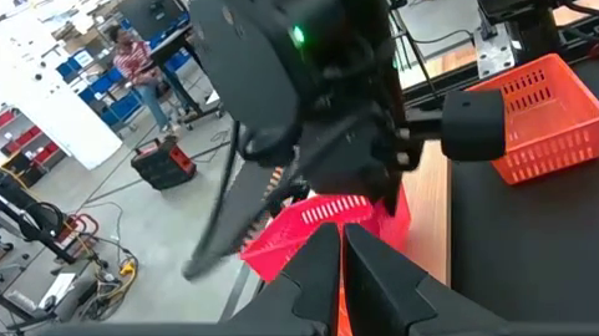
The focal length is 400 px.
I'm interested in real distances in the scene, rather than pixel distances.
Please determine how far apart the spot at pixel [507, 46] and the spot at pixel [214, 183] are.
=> Approximately 2.82 m
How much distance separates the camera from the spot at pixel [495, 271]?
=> Approximately 0.37 m
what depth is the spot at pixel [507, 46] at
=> Approximately 0.61 m
